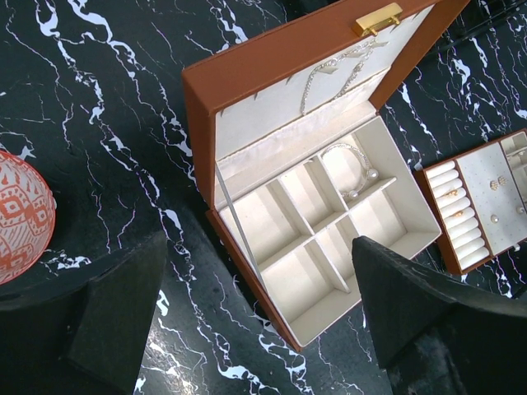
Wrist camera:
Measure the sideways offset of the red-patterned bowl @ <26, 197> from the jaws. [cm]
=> Left 22.8 cm.
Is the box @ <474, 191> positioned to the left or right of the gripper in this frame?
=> Right.
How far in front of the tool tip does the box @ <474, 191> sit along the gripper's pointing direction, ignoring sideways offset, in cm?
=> 23.0 cm.
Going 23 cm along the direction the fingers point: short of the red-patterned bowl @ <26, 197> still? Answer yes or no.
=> No.
